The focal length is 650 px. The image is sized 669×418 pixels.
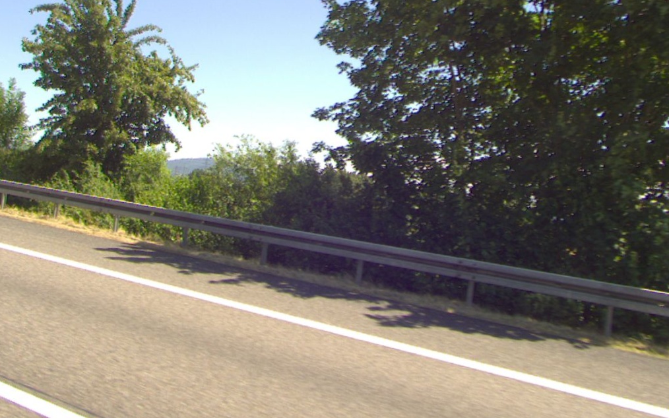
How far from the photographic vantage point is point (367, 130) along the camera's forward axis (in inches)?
516

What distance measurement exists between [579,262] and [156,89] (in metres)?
13.0

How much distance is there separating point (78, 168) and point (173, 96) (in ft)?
11.3

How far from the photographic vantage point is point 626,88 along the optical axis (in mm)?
10995

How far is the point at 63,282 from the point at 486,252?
7.44m

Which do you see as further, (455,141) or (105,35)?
(105,35)

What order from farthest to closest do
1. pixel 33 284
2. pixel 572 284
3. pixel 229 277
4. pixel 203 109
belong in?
pixel 203 109
pixel 229 277
pixel 572 284
pixel 33 284

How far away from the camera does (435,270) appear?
10.4 m

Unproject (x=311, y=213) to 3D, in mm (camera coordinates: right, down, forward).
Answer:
(-529, 90, 14798)

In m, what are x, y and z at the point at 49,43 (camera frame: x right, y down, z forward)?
(-8.97, -5.02, 19.96)

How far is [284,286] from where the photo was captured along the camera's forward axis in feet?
32.8

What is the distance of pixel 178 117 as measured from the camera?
2019cm

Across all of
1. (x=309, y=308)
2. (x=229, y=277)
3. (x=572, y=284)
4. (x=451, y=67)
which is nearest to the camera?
(x=309, y=308)

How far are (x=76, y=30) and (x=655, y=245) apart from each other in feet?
53.0

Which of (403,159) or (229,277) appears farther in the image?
(403,159)

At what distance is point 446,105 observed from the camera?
50.7ft

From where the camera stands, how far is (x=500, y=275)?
9.98 m

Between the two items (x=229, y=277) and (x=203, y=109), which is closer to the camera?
(x=229, y=277)

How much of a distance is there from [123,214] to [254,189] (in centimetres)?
387

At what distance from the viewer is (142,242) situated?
1343cm

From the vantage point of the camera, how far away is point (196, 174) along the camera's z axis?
17.0 meters

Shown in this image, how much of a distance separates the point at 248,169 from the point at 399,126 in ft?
15.9

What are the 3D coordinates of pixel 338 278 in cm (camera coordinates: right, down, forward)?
(7, 123, 1212)
